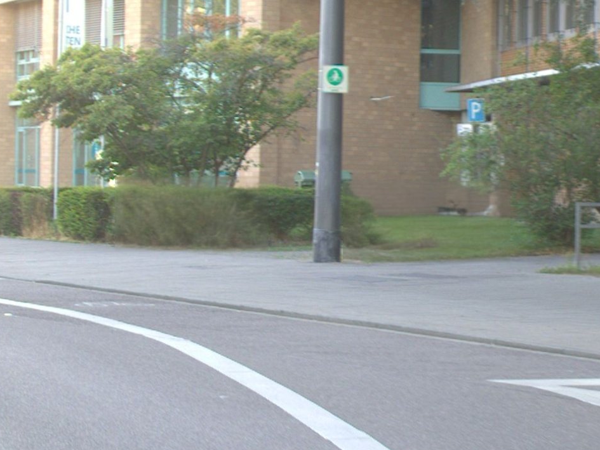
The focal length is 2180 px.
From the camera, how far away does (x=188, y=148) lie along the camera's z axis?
43.1 m

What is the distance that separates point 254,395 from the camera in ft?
47.2

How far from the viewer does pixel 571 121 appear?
1406 inches

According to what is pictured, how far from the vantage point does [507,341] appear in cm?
1917

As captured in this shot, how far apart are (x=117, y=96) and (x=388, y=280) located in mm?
14843

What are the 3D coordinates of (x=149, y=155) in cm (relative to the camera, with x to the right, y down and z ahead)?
(-309, -143, 4471)

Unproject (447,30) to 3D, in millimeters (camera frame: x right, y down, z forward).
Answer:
(4636, -6048, 68016)

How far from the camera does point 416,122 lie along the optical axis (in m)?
61.1

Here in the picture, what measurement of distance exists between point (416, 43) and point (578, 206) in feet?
84.0

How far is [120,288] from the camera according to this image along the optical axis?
86.6 ft

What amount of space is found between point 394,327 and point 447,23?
1916 inches

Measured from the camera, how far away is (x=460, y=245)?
1372 inches

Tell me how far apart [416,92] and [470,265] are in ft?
98.9

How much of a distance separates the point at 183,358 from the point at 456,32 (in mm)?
50942

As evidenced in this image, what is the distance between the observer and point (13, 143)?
7611 centimetres

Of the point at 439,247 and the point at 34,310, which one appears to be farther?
the point at 439,247

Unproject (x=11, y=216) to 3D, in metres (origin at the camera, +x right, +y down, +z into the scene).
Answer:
(-6.12, -0.17, 46.21)

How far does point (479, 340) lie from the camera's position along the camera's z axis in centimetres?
1932

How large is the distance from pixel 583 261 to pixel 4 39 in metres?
49.5
